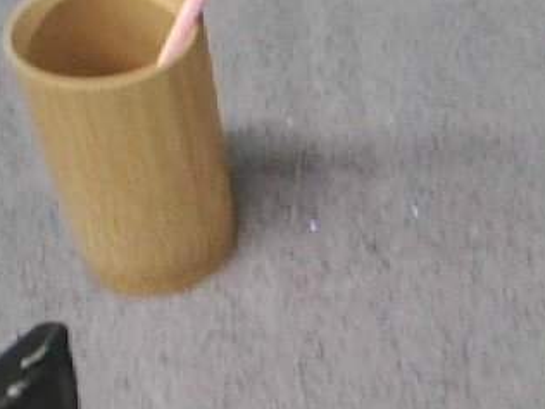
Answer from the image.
As for the spot at pixel (6,109) and the spot at pixel (330,261), the farther away is the spot at pixel (6,109).
As for the spot at pixel (409,192) and the spot at pixel (35,66), the farther away is the spot at pixel (409,192).
As for the spot at pixel (454,232) and the spot at pixel (316,50), the farther away is the spot at pixel (316,50).
Along the camera's viewing axis, the spot at pixel (535,314) is 386 millimetres out.
The distance of the spot at pixel (409,192) from the spot at pixel (330,261) is about 63 millimetres.
distance from the spot at pixel (6,109) to the spot at pixel (535,314) is roughly 323 millimetres
Measured in 3D, the distance from the spot at pixel (316,50) to the spot at pixel (454,232) is 171 millimetres.
